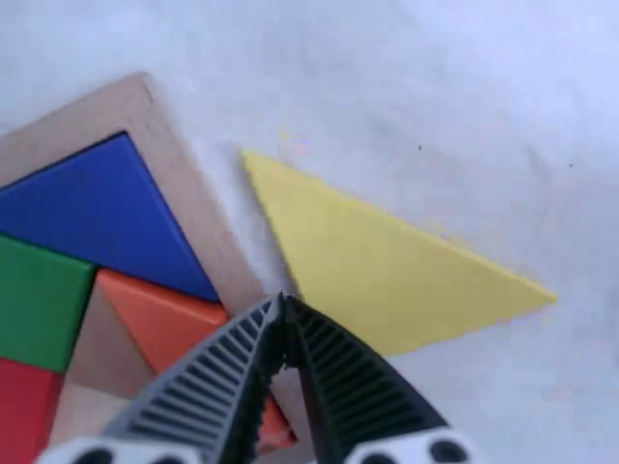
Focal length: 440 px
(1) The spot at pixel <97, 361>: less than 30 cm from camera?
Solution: Yes
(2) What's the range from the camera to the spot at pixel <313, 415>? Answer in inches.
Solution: 3.6
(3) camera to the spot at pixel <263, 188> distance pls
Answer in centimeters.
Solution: 11.7
